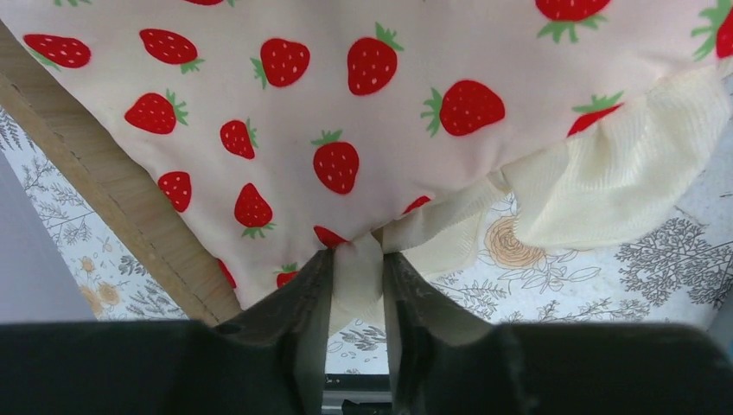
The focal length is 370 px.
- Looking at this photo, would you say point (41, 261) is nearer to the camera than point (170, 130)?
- No
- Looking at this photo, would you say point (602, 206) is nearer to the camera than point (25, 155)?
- Yes
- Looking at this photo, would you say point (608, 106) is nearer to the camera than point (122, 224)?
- Yes
